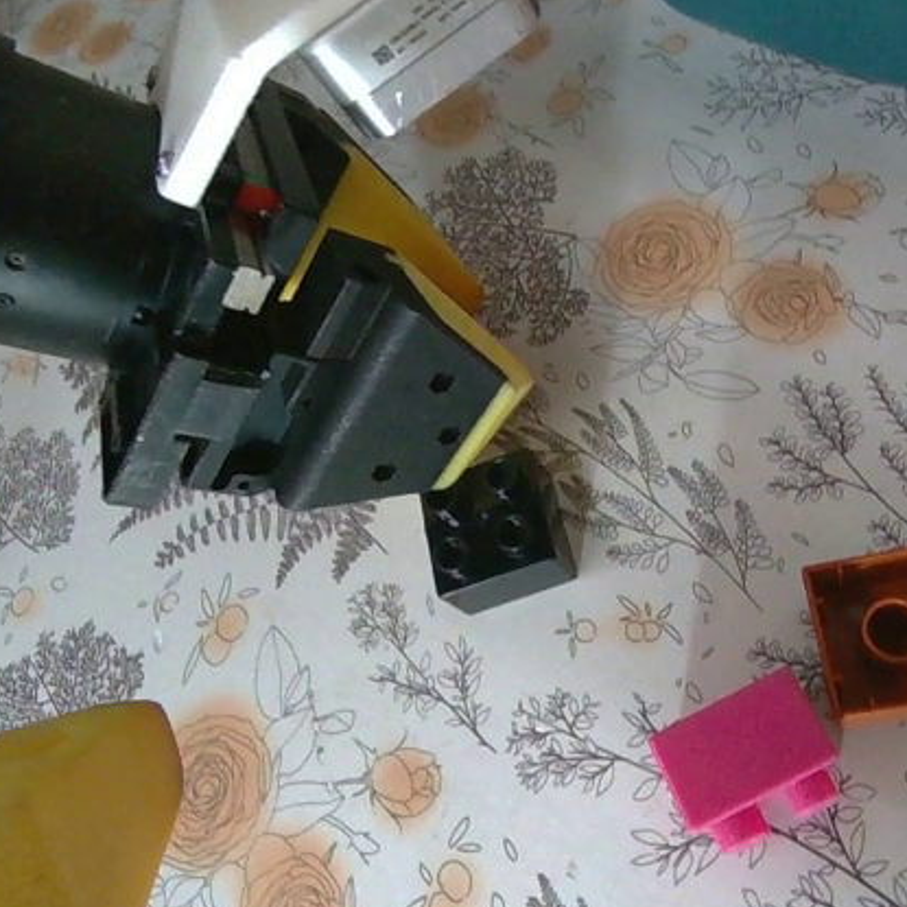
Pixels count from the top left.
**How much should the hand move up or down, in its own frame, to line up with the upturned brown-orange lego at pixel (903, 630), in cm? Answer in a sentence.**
Shift 4.2 centimetres down.

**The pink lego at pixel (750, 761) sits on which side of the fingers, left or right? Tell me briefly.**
Right, I think.

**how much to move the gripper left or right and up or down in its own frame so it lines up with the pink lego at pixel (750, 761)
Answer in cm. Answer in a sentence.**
The gripper should go 3.3 centimetres right and 5.6 centimetres down.

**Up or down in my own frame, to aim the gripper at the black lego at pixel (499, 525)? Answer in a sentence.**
Move down.

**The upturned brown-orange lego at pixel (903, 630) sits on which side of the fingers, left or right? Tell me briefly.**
Right, I think.

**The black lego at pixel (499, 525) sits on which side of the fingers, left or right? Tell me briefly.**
Left, I think.

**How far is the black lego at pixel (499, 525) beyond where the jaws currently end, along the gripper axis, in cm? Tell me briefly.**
About 10.7 centimetres, forward only.

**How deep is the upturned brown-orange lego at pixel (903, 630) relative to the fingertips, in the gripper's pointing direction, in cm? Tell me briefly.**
About 6.9 centimetres.

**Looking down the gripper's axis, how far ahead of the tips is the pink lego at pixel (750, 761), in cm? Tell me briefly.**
4.8 centimetres in the pointing direction.

